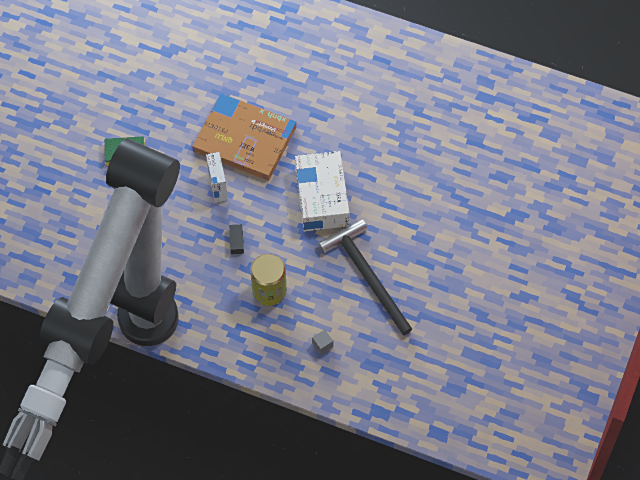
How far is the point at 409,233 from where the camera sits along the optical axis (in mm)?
3841

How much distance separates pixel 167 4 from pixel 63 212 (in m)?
0.585

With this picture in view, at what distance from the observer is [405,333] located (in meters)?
3.723

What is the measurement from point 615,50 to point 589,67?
92 millimetres

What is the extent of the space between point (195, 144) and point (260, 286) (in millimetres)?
416

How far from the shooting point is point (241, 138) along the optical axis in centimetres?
392.1

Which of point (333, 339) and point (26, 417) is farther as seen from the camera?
point (333, 339)

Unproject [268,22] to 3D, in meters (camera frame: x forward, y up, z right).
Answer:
(4.088, 0.505, -0.120)

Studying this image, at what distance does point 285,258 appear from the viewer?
3.816m

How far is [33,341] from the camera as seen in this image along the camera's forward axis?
4429 mm

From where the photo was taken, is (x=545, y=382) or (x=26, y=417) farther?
(x=545, y=382)

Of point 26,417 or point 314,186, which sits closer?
point 26,417

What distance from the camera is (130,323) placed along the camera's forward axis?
12.177ft

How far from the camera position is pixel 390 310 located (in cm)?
373.3

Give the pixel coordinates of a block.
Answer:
(236, 239)

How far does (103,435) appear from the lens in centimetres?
431.6

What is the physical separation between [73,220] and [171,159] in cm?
63.3

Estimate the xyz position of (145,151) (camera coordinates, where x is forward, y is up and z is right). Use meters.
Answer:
(3.296, 0.166, -0.327)
